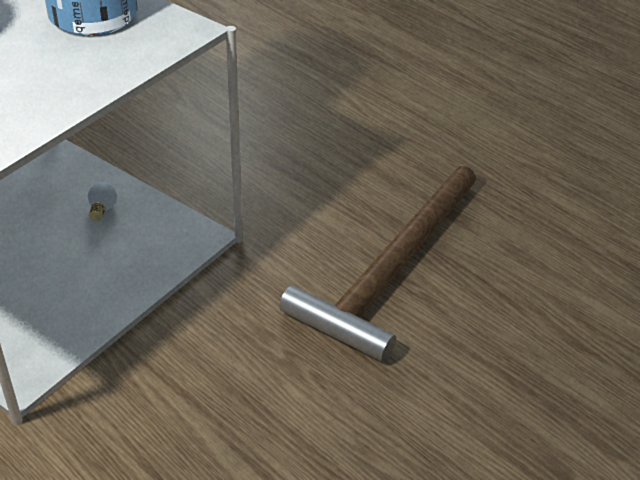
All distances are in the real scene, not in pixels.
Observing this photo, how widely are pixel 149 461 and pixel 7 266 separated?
271 millimetres

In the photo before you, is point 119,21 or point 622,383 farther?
point 622,383

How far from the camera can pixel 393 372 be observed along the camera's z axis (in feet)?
2.894

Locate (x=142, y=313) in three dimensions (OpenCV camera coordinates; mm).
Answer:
(-164, 68, 917)

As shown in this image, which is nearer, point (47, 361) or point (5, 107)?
point (5, 107)

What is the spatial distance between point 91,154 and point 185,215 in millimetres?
150

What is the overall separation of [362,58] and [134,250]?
0.440 m

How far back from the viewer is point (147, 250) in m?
0.979

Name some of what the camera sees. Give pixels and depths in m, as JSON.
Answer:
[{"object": "hammer", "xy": [377, 277], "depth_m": 0.936}]

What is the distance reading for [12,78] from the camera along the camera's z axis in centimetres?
77.5

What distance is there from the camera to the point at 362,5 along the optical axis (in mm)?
1357

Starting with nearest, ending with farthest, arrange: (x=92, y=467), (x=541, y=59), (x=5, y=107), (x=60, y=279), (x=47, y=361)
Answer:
1. (x=5, y=107)
2. (x=92, y=467)
3. (x=47, y=361)
4. (x=60, y=279)
5. (x=541, y=59)

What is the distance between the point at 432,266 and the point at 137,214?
30.6 cm

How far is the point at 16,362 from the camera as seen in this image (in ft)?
2.854

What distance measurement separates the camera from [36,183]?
1050 millimetres

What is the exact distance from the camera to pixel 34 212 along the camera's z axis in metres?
1.016

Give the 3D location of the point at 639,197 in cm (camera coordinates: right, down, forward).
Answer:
(34.5, -4.6, 107.0)

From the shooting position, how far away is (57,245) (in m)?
0.981
